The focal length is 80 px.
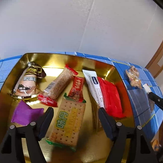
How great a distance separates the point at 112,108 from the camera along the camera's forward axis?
15.3cm

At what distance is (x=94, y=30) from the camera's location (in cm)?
26.7

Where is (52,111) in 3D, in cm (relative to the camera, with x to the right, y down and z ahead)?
(-4.0, 4.0, 9.5)

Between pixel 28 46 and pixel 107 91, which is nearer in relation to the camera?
pixel 107 91

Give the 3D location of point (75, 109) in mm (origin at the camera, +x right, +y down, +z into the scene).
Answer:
(-10, 53, 137)

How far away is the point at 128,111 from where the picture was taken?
0.143 meters

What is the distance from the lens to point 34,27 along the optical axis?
0.607 feet

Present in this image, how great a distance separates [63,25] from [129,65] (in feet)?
1.369

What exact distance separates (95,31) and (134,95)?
0.304 meters

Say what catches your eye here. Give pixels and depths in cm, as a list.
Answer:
- purple wrapper (26, 113): 10.3 cm
- sesame bar (59, 85): 15.9 cm
- cracker packet (68, 125): 11.5 cm
- gold tin (56, 59): 19.8 cm
- red packet (111, 98): 17.0 cm
- brown packet (30, 80): 14.2 cm

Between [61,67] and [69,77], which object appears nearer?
[69,77]

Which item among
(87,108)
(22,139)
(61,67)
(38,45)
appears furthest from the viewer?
(38,45)

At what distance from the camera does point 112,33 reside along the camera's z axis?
289mm

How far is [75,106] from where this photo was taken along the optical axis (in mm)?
141

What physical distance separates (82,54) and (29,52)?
20.7 cm

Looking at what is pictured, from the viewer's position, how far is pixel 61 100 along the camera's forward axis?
0.535ft

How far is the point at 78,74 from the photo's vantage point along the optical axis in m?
0.221
